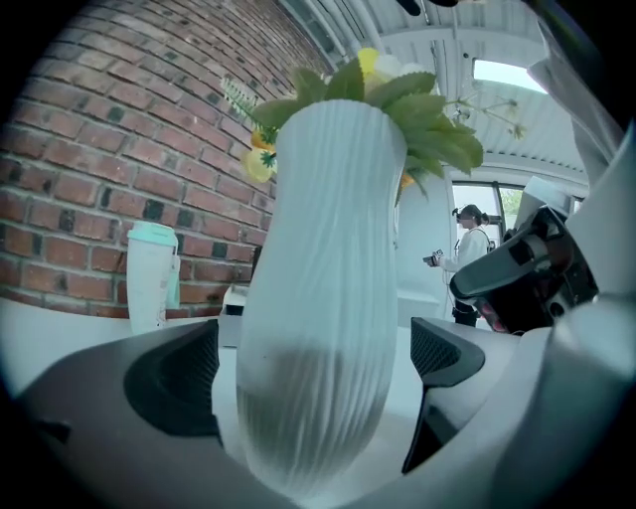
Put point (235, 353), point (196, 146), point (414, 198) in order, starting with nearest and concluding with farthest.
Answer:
point (235, 353) < point (196, 146) < point (414, 198)

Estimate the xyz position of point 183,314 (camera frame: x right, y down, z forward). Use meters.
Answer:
(-0.340, 0.154, 0.286)

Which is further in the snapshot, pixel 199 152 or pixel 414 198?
pixel 414 198

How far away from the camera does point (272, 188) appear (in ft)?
1.687

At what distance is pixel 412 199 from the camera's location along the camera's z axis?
196.0cm

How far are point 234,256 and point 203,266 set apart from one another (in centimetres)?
9.5

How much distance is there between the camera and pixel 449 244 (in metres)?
1.676

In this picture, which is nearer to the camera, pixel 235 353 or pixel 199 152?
pixel 235 353

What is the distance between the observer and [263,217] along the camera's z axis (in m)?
0.494

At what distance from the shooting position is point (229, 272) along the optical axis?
40.0cm

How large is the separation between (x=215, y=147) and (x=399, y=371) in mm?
686

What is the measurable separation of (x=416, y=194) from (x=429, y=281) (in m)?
1.300

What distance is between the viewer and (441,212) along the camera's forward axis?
70.61 inches

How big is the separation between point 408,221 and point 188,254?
91.70 inches

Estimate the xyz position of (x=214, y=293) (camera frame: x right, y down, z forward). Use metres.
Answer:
(-0.291, 0.112, 0.362)

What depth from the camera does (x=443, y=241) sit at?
1711 mm

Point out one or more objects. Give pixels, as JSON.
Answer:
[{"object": "ribbed white vase", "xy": [328, 298]}]

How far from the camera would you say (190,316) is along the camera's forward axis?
301 millimetres
